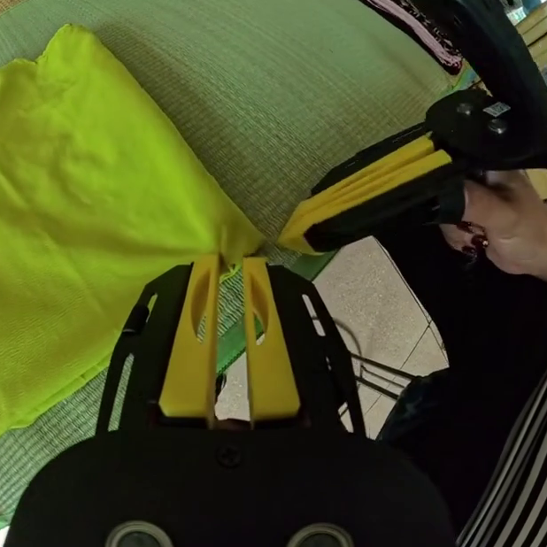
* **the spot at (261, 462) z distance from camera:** 46 millimeters
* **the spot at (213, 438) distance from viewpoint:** 49 millimeters
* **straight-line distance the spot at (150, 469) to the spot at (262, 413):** 33 millimeters
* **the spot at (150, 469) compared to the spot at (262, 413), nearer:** the spot at (150, 469)
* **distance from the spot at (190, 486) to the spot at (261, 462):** 16 millimeters
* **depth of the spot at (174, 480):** 39 millimeters
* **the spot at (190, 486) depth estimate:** 39 millimeters
